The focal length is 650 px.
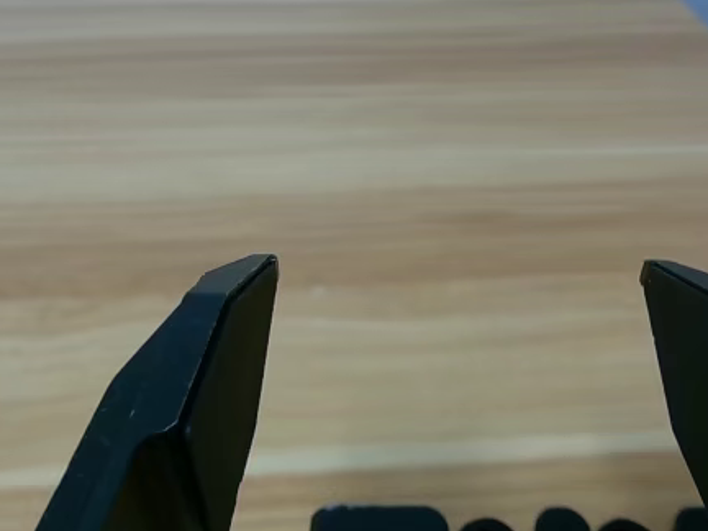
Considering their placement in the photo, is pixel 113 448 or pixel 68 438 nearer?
pixel 113 448

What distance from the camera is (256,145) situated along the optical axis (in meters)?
0.297

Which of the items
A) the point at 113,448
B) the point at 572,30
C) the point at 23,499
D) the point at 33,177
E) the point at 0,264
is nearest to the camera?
the point at 113,448

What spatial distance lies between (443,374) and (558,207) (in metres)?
0.102

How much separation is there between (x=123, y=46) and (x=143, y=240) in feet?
0.556

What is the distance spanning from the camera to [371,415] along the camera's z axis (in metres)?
0.204

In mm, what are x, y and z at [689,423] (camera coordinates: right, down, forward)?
(56, 27, 105)

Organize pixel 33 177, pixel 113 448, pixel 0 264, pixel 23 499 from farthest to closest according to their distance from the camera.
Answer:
pixel 33 177, pixel 0 264, pixel 23 499, pixel 113 448

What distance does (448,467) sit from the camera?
0.626 feet

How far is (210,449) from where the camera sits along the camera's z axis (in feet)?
0.303

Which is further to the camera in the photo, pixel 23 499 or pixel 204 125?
pixel 204 125

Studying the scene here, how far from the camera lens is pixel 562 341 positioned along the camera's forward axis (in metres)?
0.221

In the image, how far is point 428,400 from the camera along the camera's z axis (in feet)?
0.678

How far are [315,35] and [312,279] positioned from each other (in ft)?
0.617

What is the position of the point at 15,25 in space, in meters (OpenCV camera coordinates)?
(-0.200, -0.142, 0.394)

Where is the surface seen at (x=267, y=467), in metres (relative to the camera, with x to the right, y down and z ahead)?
(-0.025, 0.059, 0.194)

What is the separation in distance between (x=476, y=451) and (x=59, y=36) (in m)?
0.335

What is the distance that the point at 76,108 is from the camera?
0.326 meters

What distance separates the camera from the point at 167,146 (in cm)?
29.8

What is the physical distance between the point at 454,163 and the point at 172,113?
5.45 inches

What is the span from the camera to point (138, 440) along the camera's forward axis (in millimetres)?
80

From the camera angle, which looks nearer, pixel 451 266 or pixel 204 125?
pixel 451 266

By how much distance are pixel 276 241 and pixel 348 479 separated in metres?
0.102
